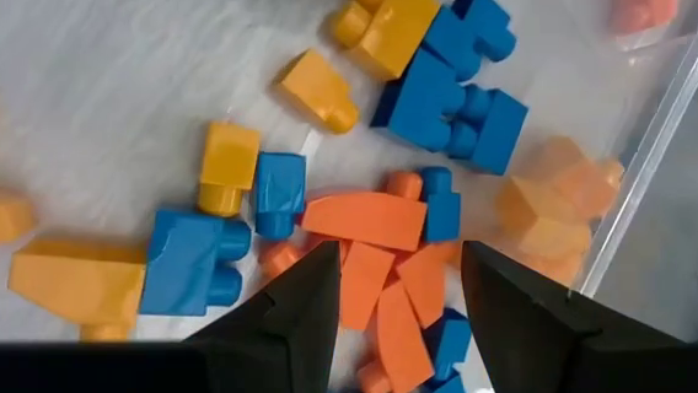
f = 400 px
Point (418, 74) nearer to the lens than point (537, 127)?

Yes

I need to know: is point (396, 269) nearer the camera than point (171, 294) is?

No

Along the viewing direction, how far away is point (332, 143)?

303mm

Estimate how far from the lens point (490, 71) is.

351mm

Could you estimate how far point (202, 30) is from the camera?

260mm

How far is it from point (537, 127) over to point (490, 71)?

78mm

